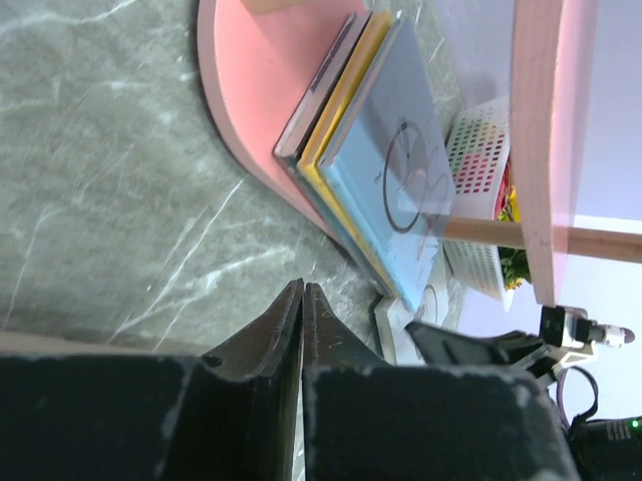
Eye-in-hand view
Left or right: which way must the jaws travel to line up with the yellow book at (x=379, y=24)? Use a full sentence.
Relative to my fingers, the yellow book at (x=379, y=24) is on my right.
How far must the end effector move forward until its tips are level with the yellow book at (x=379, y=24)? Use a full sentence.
Along the gripper's pointing direction, the yellow book at (x=379, y=24) lies ahead of the fingertips by 0.226 m.
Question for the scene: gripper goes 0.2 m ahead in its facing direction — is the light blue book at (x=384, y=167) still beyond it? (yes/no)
no
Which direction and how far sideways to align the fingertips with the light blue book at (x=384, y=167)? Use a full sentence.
Taken left-right from the claw, the light blue book at (x=384, y=167) is located 0.051 m right.
